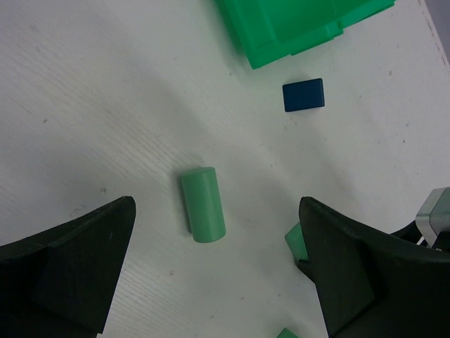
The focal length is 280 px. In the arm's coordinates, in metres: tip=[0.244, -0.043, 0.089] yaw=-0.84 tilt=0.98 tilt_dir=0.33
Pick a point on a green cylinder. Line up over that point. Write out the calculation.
Green cylinder: at (202, 204)
Spot straight below the gripper: (161, 203)
Offset right in the image ≈ 0.025 m
Offset up in the image ≈ 0.000 m
Image right, in the arm's axes = (cos(yaw), sin(yaw)) = (cos(-0.84), sin(-0.84)) = (0.667, -0.745)
Image up, in the arm's axes = (-sin(yaw), cos(yaw)) = (0.745, 0.667)
Move = offset right * image right + offset up * image up = 0.025 * (0.667, -0.745) + 0.000 * (0.745, 0.667) = (0.017, -0.019) m
Target = tip + move = (0.244, -0.043) + (0.017, -0.019) = (0.261, -0.062) m
Distance to move = sqrt(0.017^2 + (-0.019)^2) = 0.025 m
Already lined up (within 0.02 m)? 0.025 >= 0.02, so no
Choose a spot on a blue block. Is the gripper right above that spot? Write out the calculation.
Blue block: at (302, 95)
Spot straight below the gripper: (161, 203)
Offset right in the image ≈ 0.145 m
Offset up in the image ≈ 0.109 m
Image right, in the arm's axes = (cos(yaw), sin(yaw)) = (cos(-0.84), sin(-0.84)) = (0.667, -0.745)
Image up, in the arm's axes = (-sin(yaw), cos(yaw)) = (0.745, 0.667)
Move = offset right * image right + offset up * image up = 0.145 * (0.667, -0.745) + 0.109 * (0.745, 0.667) = (0.178, -0.035) m
Target = tip + move = (0.244, -0.043) + (0.178, -0.035) = (0.422, -0.078) m
Distance to move = sqrt(0.178^2 + (-0.035)^2) = 0.181 m
Lined up (within 0.02 m)? 0.181 >= 0.02, so no
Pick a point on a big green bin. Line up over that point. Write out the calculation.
Big green bin: at (295, 29)
Spot straight below the gripper: (161, 203)
Offset right in the image ≈ 0.089 m
Offset up in the image ≈ 0.143 m
Image right, in the arm's axes = (cos(yaw), sin(yaw)) = (cos(-0.84), sin(-0.84)) = (0.667, -0.745)
Image up, in the arm's axes = (-sin(yaw), cos(yaw)) = (0.745, 0.667)
Move = offset right * image right + offset up * image up = 0.089 * (0.667, -0.745) + 0.143 * (0.745, 0.667) = (0.166, 0.029) m
Target = tip + move = (0.244, -0.043) + (0.166, 0.029) = (0.410, -0.014) m
Distance to move = sqrt(0.166^2 + 0.029^2) = 0.169 m
Already lined up (within 0.02 m)? 0.169 >= 0.02, so no
